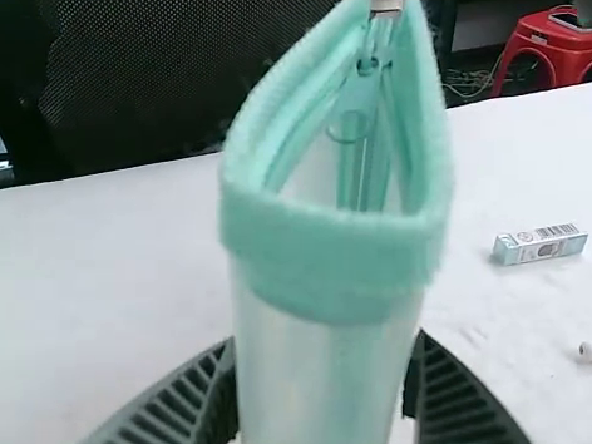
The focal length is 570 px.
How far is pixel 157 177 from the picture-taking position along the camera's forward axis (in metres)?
0.480

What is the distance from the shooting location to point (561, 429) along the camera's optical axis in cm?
27.7

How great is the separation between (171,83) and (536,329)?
1.491 ft

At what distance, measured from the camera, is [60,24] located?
54.5 centimetres

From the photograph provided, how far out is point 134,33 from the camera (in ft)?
1.867

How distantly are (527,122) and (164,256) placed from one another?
0.366 meters

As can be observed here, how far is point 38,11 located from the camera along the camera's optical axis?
53.3 centimetres

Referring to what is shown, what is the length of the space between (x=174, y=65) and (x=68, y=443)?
0.434 meters

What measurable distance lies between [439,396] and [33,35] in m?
0.572

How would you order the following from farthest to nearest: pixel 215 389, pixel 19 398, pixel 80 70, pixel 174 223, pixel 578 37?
pixel 578 37 → pixel 80 70 → pixel 174 223 → pixel 19 398 → pixel 215 389

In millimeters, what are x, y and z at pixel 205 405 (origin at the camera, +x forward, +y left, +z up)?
(103, 17, -34)

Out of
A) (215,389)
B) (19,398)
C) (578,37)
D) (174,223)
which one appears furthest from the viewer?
(578,37)

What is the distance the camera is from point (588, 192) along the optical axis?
0.447m

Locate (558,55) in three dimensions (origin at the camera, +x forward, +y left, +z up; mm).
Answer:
(1413, -634, 401)

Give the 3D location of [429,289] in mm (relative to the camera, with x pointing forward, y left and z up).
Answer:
(363, -85, -43)

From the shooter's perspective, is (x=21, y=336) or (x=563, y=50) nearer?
(x=21, y=336)

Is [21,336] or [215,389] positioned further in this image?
[21,336]

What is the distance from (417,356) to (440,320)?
23.0cm

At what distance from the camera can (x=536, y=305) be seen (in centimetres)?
34.7

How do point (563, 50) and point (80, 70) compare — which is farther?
point (563, 50)

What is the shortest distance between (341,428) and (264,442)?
0.057 feet

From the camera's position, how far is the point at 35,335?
0.336 metres

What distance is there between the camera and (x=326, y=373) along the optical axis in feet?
0.315
